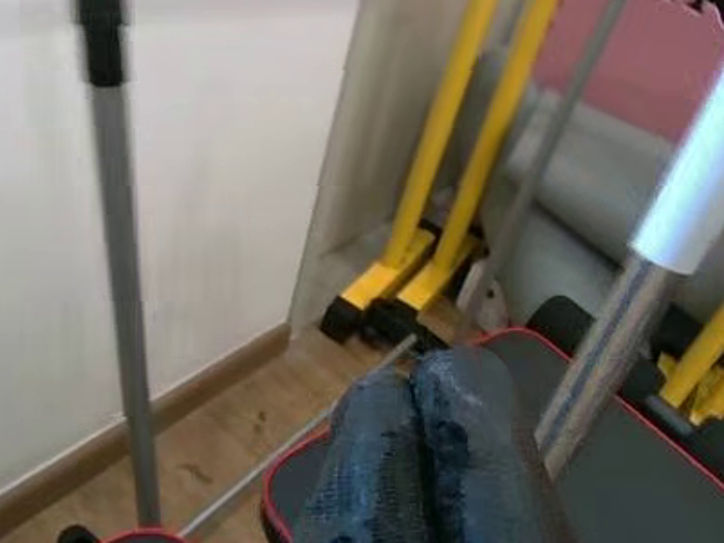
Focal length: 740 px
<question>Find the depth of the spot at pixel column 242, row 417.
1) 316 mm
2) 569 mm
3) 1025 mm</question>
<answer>3</answer>
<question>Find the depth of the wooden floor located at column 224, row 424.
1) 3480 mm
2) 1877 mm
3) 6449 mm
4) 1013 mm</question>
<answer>4</answer>
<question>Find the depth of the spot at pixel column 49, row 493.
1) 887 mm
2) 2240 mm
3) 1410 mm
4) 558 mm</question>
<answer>1</answer>
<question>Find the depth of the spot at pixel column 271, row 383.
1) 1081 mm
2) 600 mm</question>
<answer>1</answer>
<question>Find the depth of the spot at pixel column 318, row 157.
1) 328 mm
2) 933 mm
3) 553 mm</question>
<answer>2</answer>
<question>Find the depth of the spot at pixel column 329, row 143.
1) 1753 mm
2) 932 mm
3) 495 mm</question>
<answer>2</answer>
